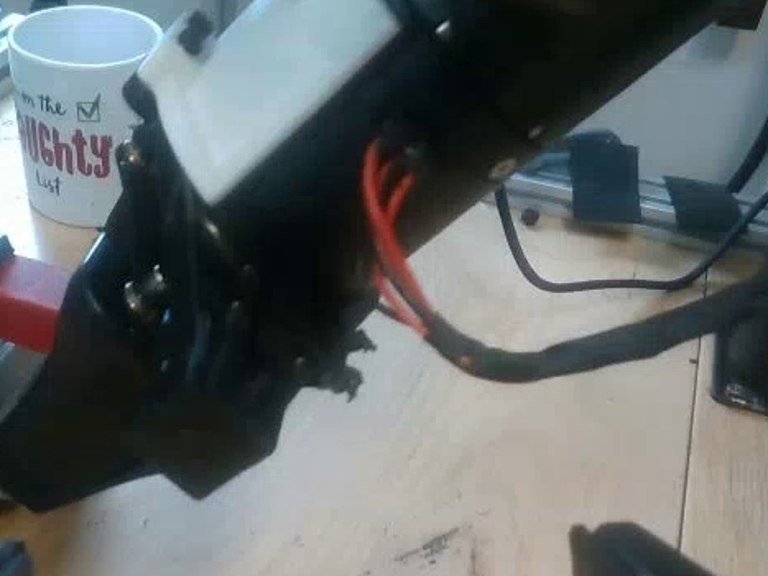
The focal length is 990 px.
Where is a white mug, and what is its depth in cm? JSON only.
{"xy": [76, 112], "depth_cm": 50.6}
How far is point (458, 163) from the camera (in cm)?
20.2
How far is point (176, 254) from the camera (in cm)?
21.7
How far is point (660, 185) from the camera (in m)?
0.599
